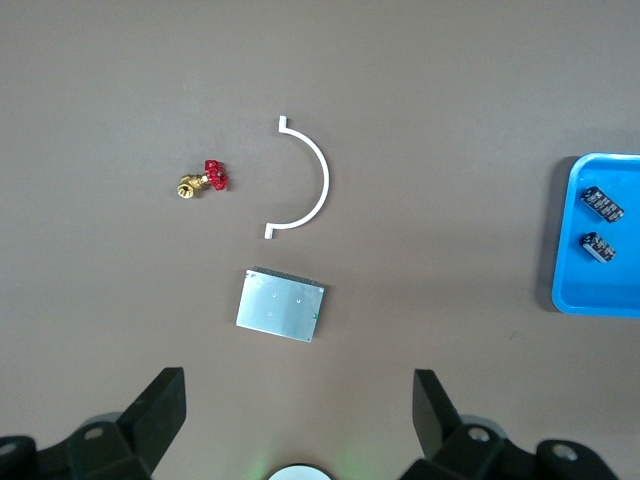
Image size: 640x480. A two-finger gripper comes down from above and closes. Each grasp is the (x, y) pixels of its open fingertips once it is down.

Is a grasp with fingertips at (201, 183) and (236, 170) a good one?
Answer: Yes

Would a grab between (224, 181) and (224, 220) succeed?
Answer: No

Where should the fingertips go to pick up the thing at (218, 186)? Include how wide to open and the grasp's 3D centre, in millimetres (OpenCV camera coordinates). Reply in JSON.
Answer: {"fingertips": [[217, 155], [220, 194]], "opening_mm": 63, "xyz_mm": [-170, -112, 632]}

